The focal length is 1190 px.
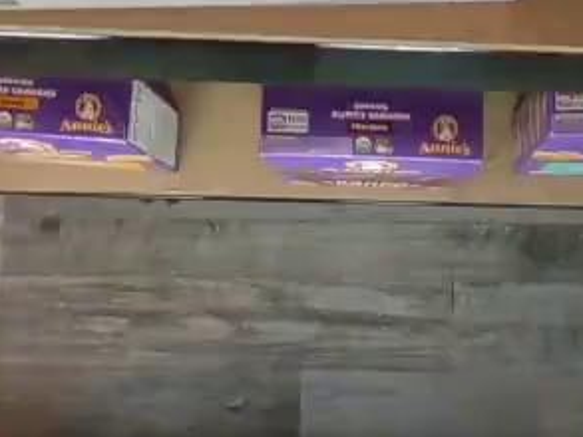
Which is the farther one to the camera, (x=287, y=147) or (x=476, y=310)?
(x=476, y=310)

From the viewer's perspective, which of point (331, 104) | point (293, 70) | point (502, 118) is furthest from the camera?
point (502, 118)

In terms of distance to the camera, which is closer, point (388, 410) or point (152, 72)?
point (152, 72)

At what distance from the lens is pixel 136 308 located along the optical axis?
1.010m

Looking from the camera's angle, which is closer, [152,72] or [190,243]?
[152,72]

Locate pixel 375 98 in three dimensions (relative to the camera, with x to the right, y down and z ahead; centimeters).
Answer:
(5.1, -7.4, 73.2)

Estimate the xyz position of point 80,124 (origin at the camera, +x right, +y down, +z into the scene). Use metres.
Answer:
(-0.128, -0.058, 0.745)

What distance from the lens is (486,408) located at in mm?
984

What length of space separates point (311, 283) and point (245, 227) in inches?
2.83

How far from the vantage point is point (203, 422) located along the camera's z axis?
1.001 metres

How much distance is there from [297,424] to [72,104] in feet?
1.219

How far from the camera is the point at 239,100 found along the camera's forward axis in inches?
37.04

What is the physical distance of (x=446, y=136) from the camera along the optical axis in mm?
728

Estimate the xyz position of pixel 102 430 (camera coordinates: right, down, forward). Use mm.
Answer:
(-152, 171, 1007)

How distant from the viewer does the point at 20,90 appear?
748 millimetres

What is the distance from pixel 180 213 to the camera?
1011 mm

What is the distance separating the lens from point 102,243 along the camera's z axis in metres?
1.014

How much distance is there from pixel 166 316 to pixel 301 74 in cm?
69.2

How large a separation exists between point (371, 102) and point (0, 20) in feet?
1.504

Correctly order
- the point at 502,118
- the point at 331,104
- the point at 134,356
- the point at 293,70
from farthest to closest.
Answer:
the point at 134,356
the point at 502,118
the point at 331,104
the point at 293,70

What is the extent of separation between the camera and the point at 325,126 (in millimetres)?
733

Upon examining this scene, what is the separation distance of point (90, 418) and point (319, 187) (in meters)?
0.270

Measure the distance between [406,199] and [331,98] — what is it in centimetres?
22.6
